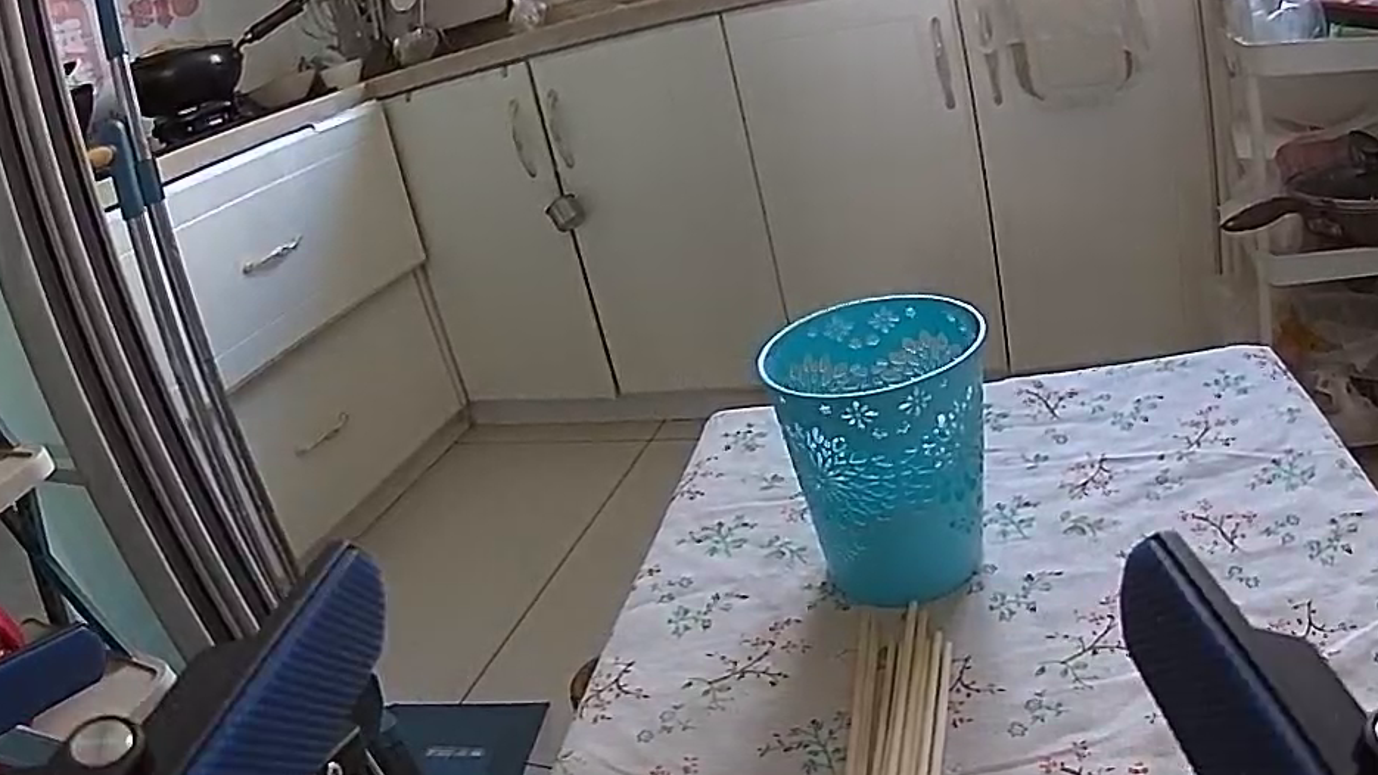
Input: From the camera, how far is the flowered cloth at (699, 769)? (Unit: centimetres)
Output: It's about 42.9 centimetres away.
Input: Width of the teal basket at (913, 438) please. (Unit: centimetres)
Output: It's about 11.1 centimetres across.
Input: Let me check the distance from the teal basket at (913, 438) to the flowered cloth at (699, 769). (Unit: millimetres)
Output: I get 212 millimetres.
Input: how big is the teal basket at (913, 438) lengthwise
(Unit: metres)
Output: Roughly 0.194 metres at its longest.
